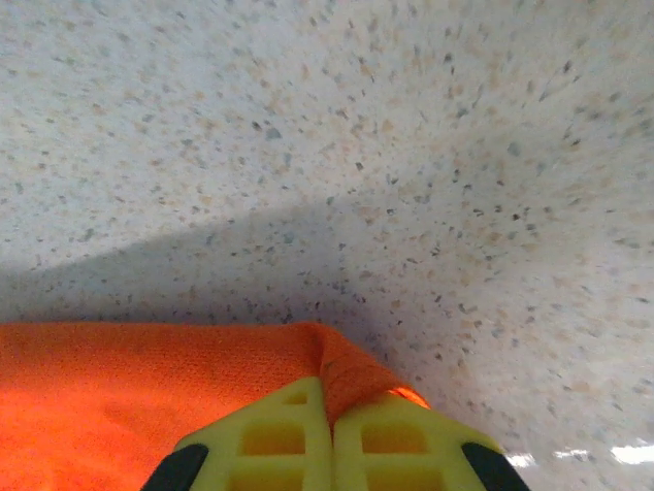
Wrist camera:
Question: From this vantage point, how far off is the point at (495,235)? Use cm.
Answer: Approx. 11.5 cm

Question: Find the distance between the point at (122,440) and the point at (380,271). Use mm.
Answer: Approx. 134 mm

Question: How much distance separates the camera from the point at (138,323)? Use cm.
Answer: Approx. 16.2 cm

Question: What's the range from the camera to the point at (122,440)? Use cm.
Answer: Approx. 16.9 cm

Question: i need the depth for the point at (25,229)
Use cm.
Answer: Approx. 19.2 cm

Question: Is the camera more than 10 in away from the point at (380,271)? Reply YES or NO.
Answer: NO

